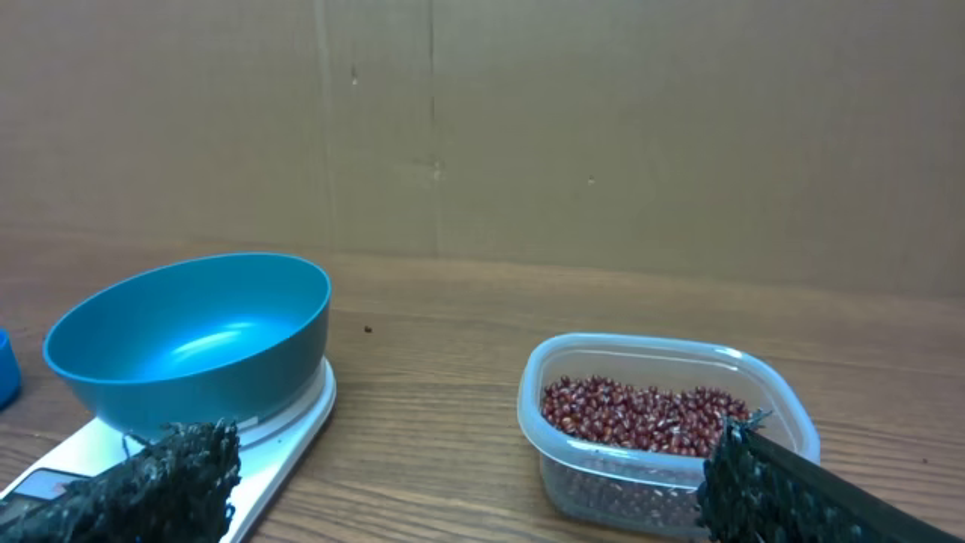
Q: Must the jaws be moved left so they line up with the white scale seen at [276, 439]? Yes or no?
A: Yes
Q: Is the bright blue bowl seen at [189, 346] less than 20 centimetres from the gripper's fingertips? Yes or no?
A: No
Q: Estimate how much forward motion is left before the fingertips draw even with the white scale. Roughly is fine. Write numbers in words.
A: Seventeen centimetres
